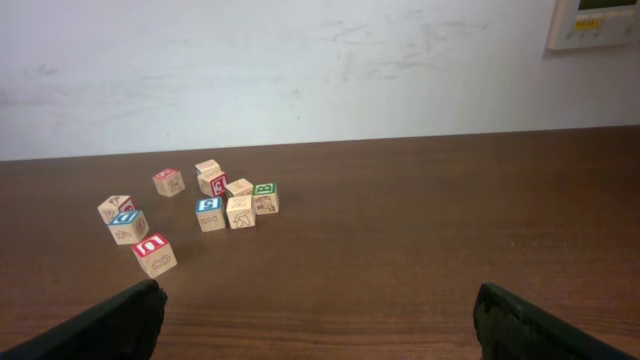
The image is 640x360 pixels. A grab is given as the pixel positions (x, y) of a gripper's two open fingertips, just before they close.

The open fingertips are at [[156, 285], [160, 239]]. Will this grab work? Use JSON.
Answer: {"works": true}

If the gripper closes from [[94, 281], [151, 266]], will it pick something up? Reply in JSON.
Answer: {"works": false, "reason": "finger_hits_object"}

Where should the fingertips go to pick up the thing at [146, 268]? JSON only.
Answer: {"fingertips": [[129, 270], [184, 257]]}

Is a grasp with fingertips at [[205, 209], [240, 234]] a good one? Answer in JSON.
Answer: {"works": false, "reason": "slips"}

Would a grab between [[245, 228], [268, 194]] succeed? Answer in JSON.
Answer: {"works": true}

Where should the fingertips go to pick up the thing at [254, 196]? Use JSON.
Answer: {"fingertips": [[225, 199], [284, 204]]}

